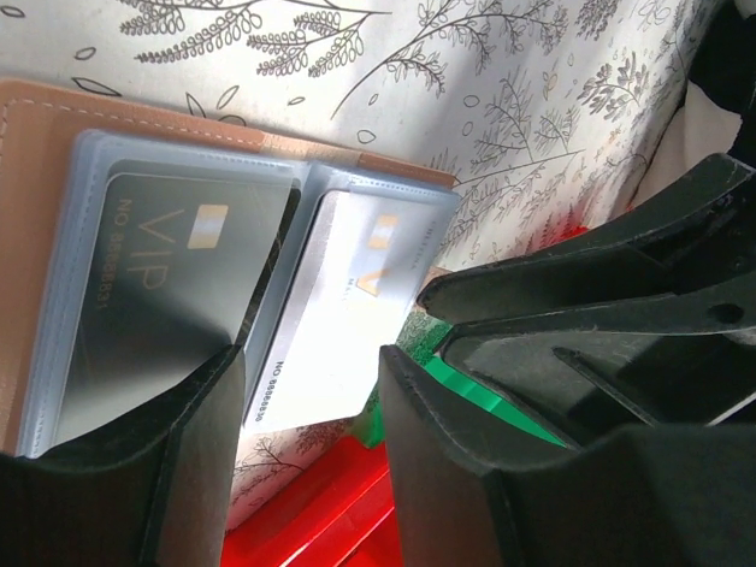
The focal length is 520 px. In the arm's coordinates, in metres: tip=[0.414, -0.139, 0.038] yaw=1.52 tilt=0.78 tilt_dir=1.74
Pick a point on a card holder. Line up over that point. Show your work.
Card holder: pixel (35, 116)
Spot straight below the gripper: (287, 328)
Error right in the image ≈ -0.044 m
Error up in the image ≈ 0.077 m
Image right, in the arm's axes = (cos(yaw), sin(yaw)) = (cos(1.52), sin(1.52)) = (0.051, 0.999)
Image up, in the arm's axes = (-sin(yaw), cos(yaw)) = (-0.999, 0.051)
Move = error right * image right + error up * image up = -0.044 * (0.051, 0.999) + 0.077 * (-0.999, 0.051) = (-0.079, -0.040) m
Goal = tip + move = (0.414, -0.139) + (-0.079, -0.040) = (0.335, -0.179) m
Length of the move = sqrt((-0.079)^2 + (-0.040)^2) = 0.089 m
Lined up already (within 0.02 m)? 0.089 >= 0.02, so no
